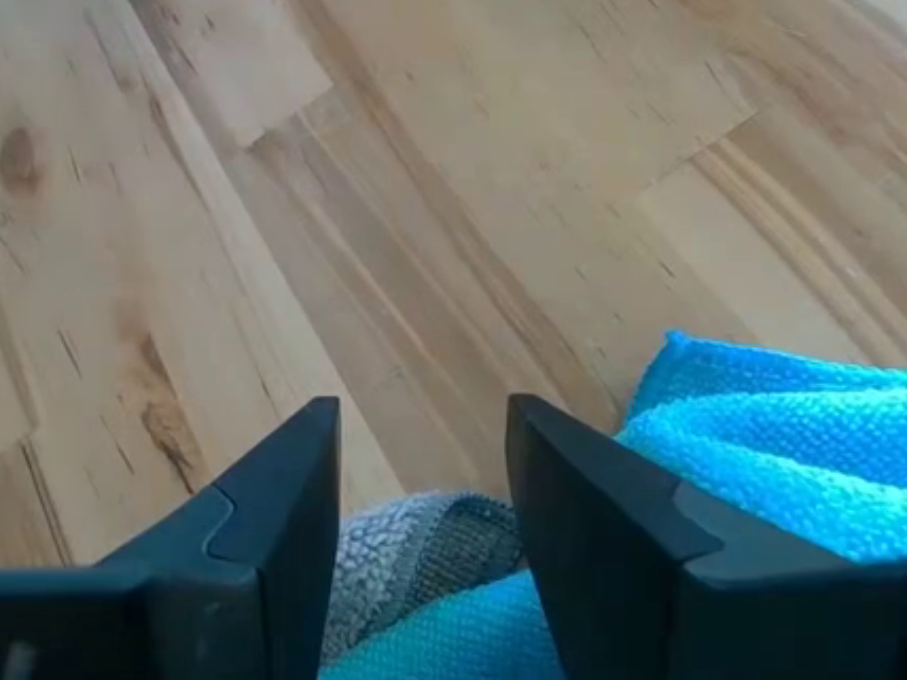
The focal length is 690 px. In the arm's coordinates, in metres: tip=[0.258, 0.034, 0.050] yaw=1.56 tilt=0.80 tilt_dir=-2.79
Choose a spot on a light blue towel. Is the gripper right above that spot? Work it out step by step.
Light blue towel: at (833, 452)
Where the gripper would land: (497, 475)
Offset right in the image: about 0.063 m
Offset up in the image: about -0.001 m
Image right, in the arm's axes = (cos(yaw), sin(yaw)) = (cos(1.56), sin(1.56)) = (0.011, 1.000)
Image up, in the arm's axes = (-sin(yaw), cos(yaw)) = (-1.000, 0.011)
Move = offset right * image right + offset up * image up = 0.063 * (0.011, 1.000) + (-0.001) * (-1.000, 0.011) = (0.002, 0.063) m
Target = tip + move = (0.258, 0.034) + (0.002, 0.063) = (0.260, 0.097) m
Distance to move = sqrt(0.002^2 + 0.063^2) = 0.063 m
Lined up (within 0.02 m)? 0.063 >= 0.02, so no
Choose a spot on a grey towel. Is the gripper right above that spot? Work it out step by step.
Grey towel: at (405, 545)
Where the gripper would land: (497, 475)
Offset right in the image: about -0.016 m
Offset up in the image: about -0.016 m
Image right, in the arm's axes = (cos(yaw), sin(yaw)) = (cos(1.56), sin(1.56)) = (0.011, 1.000)
Image up, in the arm's axes = (-sin(yaw), cos(yaw)) = (-1.000, 0.011)
Move = offset right * image right + offset up * image up = -0.016 * (0.011, 1.000) + (-0.016) * (-1.000, 0.011) = (0.016, -0.016) m
Target = tip + move = (0.258, 0.034) + (0.016, -0.016) = (0.274, 0.018) m
Distance to move = sqrt(0.016^2 + (-0.016)^2) = 0.023 m
Lined up (within 0.02 m)? 0.023 >= 0.02, so no
